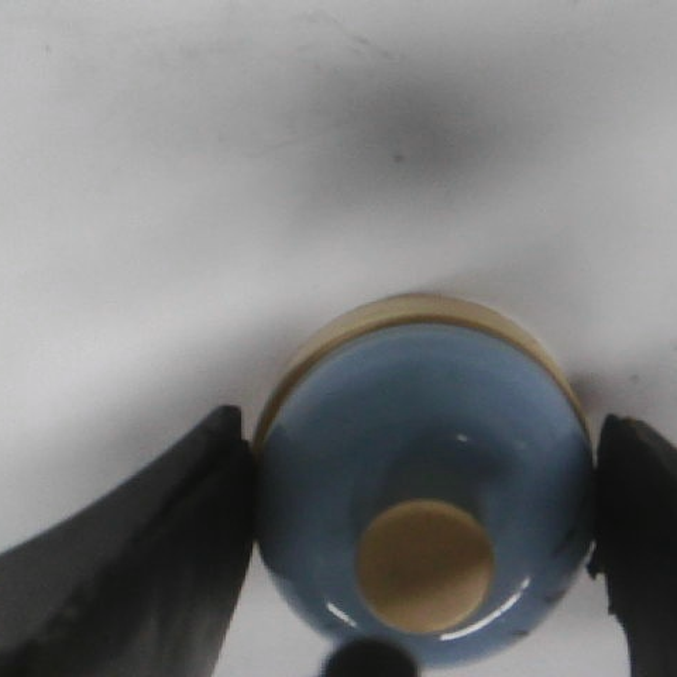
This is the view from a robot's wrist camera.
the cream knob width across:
1.8 cm.
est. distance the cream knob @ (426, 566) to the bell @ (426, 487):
1.0 cm.
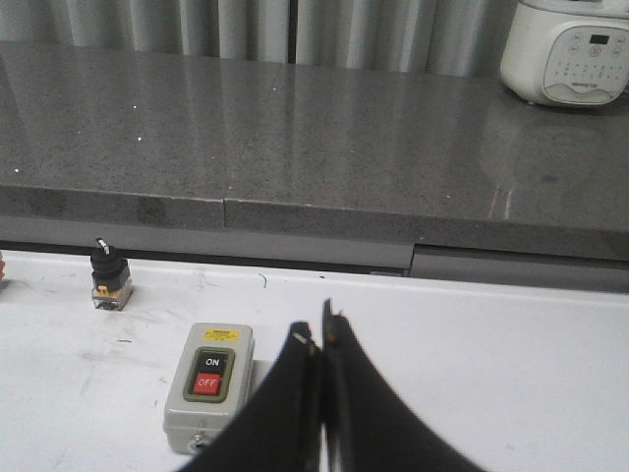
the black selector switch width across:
3.8 cm.
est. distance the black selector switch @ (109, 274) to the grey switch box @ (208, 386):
18.7 cm.
